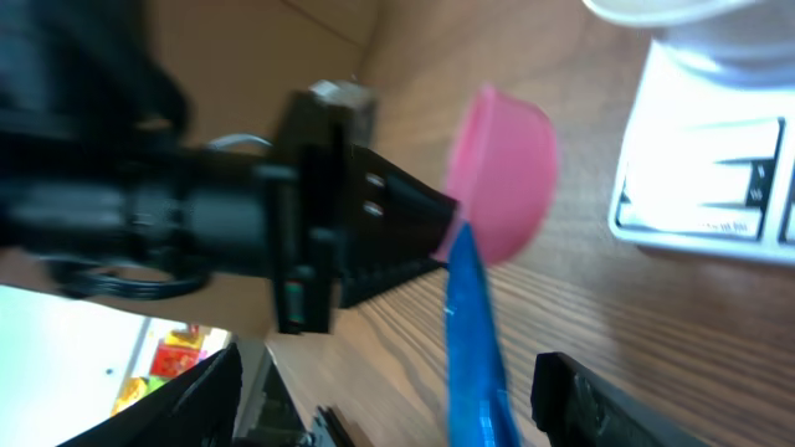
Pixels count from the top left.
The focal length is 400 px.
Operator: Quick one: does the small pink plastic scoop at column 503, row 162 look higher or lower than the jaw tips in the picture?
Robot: Higher.
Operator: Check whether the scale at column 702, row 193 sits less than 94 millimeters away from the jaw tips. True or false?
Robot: False.
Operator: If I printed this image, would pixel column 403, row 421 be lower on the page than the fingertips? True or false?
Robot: True.
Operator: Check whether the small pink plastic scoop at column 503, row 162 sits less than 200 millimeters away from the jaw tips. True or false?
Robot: True.
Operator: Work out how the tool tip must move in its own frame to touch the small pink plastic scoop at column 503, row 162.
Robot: 37 millimeters to the right, then 34 millimeters up, then 59 millimeters forward.
